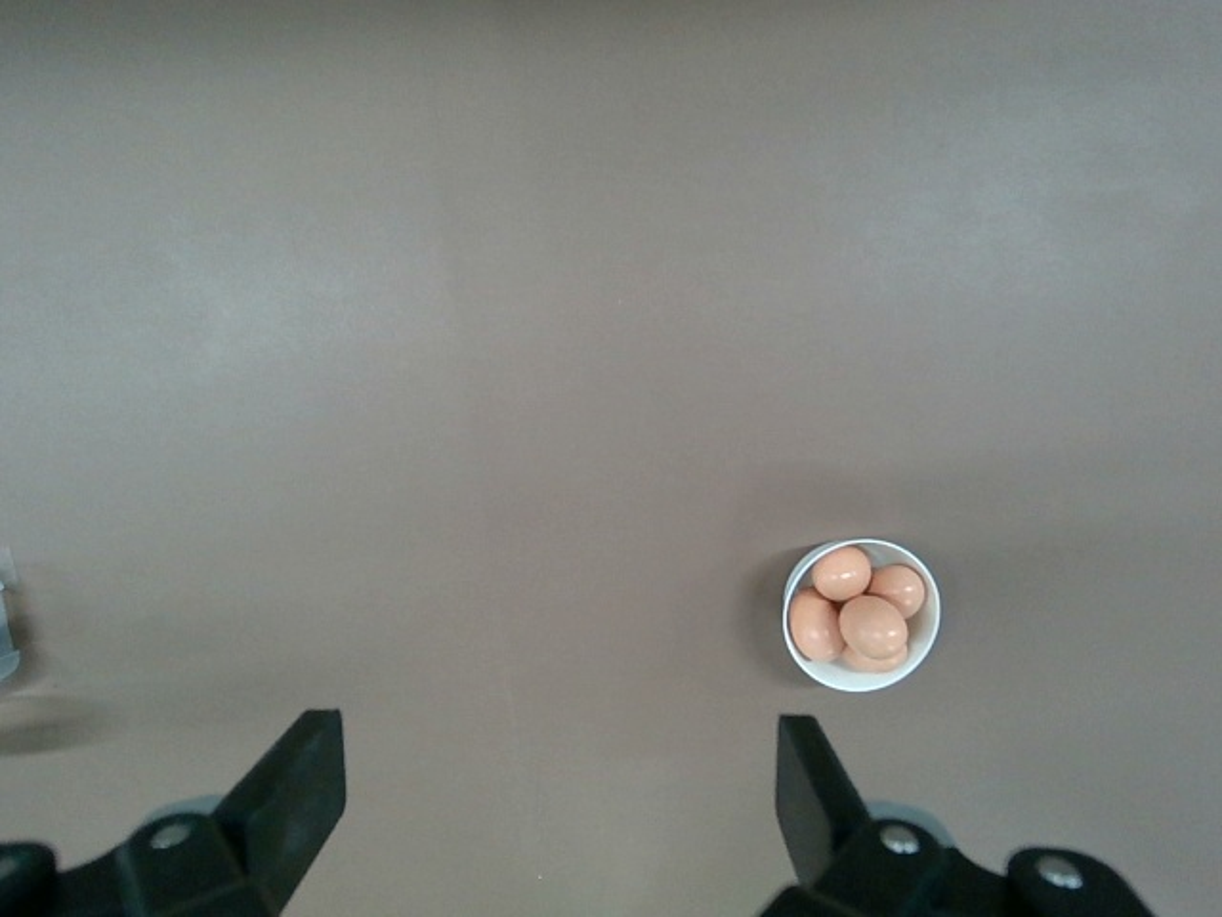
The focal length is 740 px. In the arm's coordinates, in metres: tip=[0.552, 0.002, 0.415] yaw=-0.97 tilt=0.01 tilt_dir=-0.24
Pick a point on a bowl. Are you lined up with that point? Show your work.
Bowl: pixel (833, 673)
Where the gripper would land: (593, 478)
Error right in the image: about 0.181 m
Error up in the image: about -0.148 m
Image right, in the arm's axes = (cos(yaw), sin(yaw)) = (cos(-0.97), sin(-0.97)) = (0.565, -0.825)
Image up, in the arm's axes = (-sin(yaw), cos(yaw)) = (0.825, 0.565)
Move = error right * image right + error up * image up = 0.181 * (0.565, -0.825) + (-0.148) * (0.825, 0.565) = (-0.020, -0.233) m
New position = tip + move = (0.552, 0.002) + (-0.020, -0.233) = (0.532, -0.231) m
Length of the move = sqrt((-0.020)^2 + (-0.233)^2) = 0.234 m
Lined up (within 0.02 m)? 0.234 >= 0.02, so no
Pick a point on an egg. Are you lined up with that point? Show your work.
Egg: pixel (812, 616)
Where the gripper would land: (593, 478)
Error right in the image: about 0.163 m
Error up in the image: about -0.102 m
Image right, in the arm's axes = (cos(yaw), sin(yaw)) = (cos(-0.97), sin(-0.97)) = (0.565, -0.825)
Image up, in the arm's axes = (-sin(yaw), cos(yaw)) = (0.825, 0.565)
Move = error right * image right + error up * image up = 0.163 * (0.565, -0.825) + (-0.102) * (0.825, 0.565) = (0.008, -0.192) m
New position = tip + move = (0.552, 0.002) + (0.008, -0.192) = (0.560, -0.190) m
Length of the move = sqrt(0.008^2 + (-0.192)^2) = 0.192 m
Lined up (within 0.02 m)? 0.192 >= 0.02, so no
